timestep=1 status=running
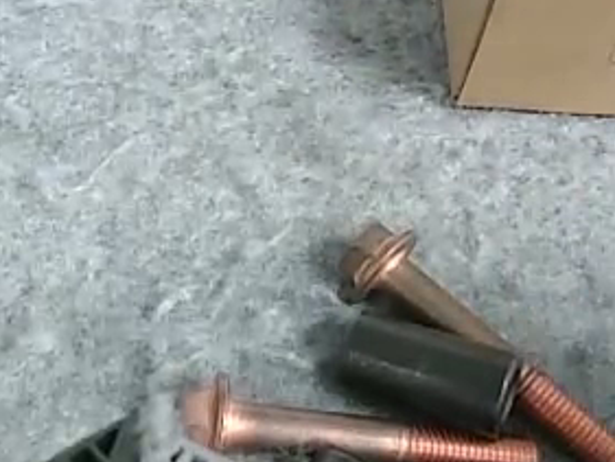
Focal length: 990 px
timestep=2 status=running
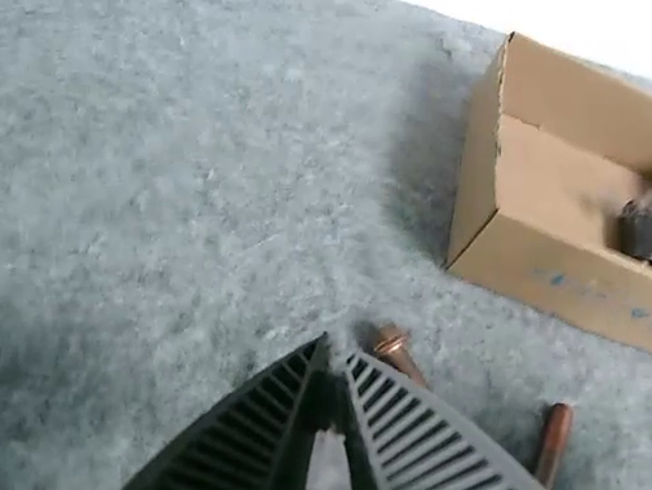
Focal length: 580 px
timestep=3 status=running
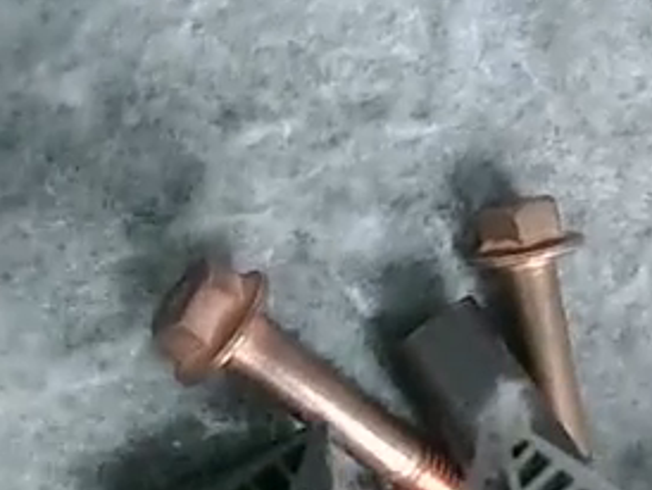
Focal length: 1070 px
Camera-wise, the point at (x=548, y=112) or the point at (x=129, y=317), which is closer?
point at (x=129, y=317)

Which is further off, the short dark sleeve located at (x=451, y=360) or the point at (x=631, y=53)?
point at (x=631, y=53)

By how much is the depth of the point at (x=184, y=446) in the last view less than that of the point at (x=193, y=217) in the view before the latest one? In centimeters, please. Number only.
9.1

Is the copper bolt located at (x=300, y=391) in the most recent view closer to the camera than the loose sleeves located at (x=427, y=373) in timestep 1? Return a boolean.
true

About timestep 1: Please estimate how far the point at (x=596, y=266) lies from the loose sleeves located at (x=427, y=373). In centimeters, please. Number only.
6.0

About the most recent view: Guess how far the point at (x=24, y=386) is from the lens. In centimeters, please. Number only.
16.0

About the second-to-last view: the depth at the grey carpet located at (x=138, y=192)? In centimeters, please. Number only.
25.7

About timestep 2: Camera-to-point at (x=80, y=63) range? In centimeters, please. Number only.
29.3

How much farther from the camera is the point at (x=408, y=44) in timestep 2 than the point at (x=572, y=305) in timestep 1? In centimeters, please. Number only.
16.3

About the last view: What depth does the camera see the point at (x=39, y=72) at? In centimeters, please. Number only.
16.6

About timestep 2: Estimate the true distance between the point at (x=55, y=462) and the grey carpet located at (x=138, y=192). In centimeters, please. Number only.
11.6

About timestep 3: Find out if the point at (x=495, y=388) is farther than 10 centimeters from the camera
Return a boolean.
true

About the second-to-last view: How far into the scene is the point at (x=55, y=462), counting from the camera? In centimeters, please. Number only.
18.5

